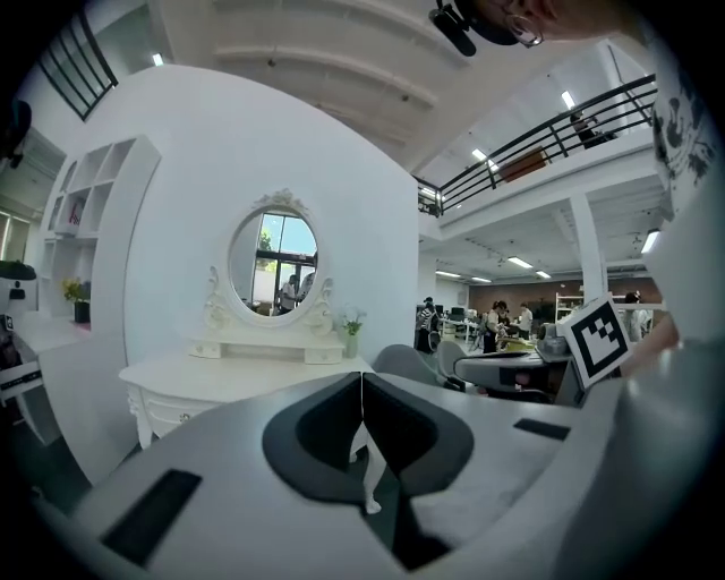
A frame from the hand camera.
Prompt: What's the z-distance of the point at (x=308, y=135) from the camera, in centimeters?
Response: Estimated at 84.1cm.

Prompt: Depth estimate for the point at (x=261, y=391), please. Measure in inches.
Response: Approximately 17.8in.

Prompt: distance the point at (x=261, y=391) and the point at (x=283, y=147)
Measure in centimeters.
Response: Roughly 122.0cm.

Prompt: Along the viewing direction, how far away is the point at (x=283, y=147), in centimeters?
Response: Around 78.4cm.

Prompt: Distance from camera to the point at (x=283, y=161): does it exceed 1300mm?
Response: nope

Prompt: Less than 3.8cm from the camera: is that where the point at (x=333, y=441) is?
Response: nope

